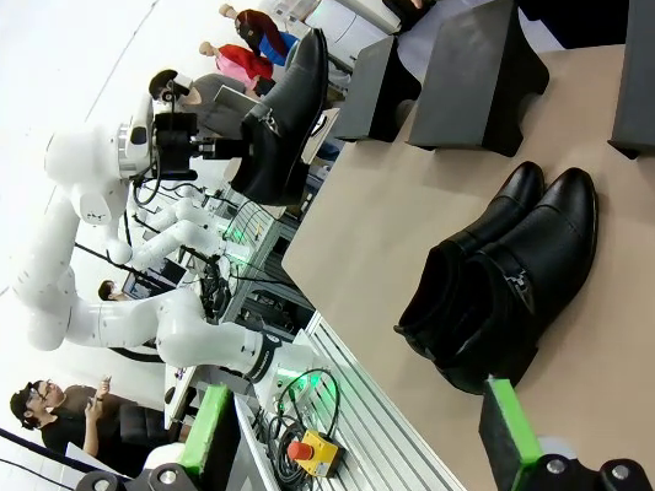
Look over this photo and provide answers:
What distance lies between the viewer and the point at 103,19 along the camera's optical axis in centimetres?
289.6

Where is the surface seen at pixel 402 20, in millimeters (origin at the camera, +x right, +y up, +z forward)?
(606, 1889, 3356)

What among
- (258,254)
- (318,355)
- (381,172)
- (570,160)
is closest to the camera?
(570,160)

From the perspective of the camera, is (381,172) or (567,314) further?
(381,172)

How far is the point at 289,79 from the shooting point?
0.611m

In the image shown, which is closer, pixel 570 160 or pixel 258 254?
pixel 570 160

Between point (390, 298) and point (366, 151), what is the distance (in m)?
0.488

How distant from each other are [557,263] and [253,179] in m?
0.423

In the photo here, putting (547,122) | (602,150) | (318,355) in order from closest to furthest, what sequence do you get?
(602,150)
(547,122)
(318,355)

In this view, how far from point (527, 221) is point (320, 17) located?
10.946 ft

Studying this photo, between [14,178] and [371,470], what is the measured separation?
356.3 centimetres

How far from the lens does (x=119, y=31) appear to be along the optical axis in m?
2.976

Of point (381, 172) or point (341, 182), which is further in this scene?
point (341, 182)

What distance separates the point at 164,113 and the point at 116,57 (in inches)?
122.58

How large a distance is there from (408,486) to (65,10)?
12.555ft

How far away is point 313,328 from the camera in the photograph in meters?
1.212

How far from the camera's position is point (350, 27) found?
131.30 inches

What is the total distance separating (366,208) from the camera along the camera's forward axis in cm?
93.8

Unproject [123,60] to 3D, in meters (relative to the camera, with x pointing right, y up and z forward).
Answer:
(-1.612, 1.475, 3.062)

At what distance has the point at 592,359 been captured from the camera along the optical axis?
0.362 metres

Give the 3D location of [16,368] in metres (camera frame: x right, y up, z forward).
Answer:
(-2.242, -0.842, 2.554)

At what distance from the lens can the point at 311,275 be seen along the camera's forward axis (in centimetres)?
104.0

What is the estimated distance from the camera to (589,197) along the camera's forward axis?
16.46 inches
